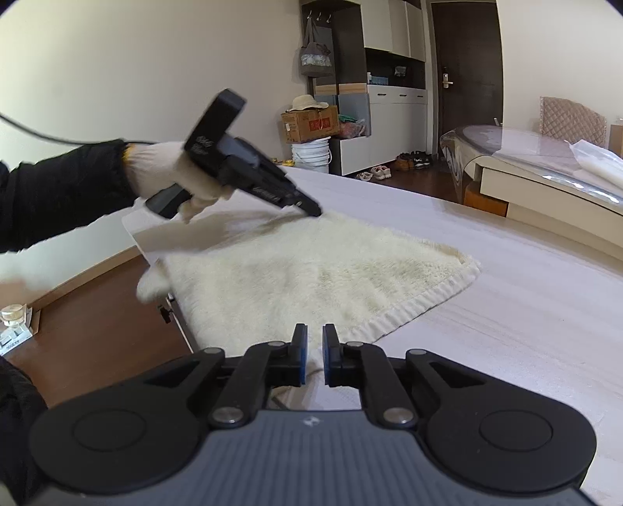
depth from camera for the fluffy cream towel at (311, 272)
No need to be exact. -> 26 cm, roughly.
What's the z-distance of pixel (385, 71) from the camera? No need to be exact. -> The depth is 250 cm.
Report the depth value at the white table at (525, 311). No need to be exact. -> That's 20 cm.
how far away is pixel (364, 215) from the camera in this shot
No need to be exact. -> It's roughly 39 cm from the lens.
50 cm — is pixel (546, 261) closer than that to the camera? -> yes
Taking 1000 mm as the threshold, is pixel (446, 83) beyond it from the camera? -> yes
